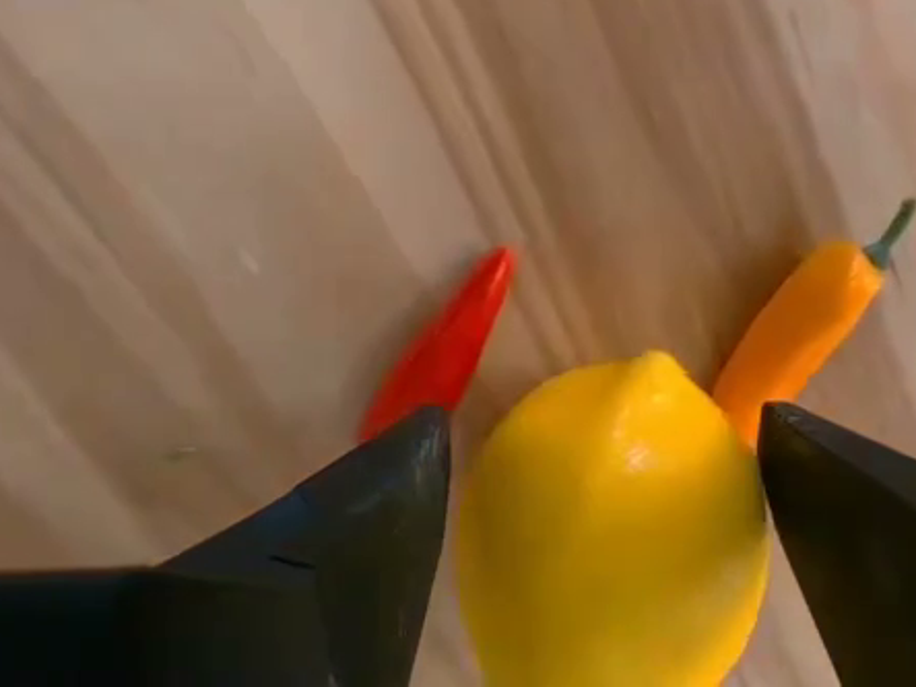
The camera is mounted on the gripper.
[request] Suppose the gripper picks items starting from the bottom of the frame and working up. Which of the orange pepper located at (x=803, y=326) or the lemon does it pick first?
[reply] The lemon.
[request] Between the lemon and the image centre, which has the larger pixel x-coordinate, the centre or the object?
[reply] The object.
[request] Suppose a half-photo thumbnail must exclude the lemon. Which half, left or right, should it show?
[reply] Left.
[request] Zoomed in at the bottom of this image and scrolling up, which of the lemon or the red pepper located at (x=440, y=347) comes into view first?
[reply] The lemon.
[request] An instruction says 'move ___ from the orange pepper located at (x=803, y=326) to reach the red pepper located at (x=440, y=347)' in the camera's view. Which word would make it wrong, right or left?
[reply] Right.
